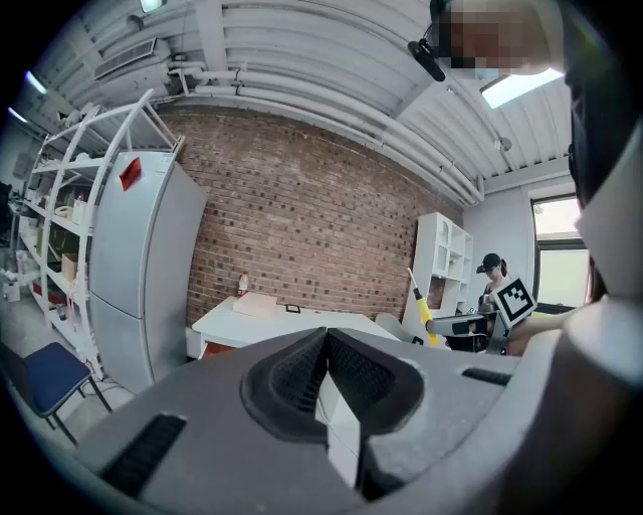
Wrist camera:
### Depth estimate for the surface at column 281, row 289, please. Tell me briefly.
Close to 1205 millimetres.

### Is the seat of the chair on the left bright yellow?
No, it is blue

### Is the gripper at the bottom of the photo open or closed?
Closed or nearly closed

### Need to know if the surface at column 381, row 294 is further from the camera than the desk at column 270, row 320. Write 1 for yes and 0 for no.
1

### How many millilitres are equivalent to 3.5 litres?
3,500 millilitres

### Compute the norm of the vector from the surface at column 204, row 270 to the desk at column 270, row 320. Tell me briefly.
Just about 704 millimetres.

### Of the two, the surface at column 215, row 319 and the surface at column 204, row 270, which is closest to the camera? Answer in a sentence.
It's the surface at column 215, row 319.

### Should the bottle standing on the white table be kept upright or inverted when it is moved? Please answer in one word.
Upright

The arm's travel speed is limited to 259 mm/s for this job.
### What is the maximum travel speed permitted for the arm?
259 mm/s

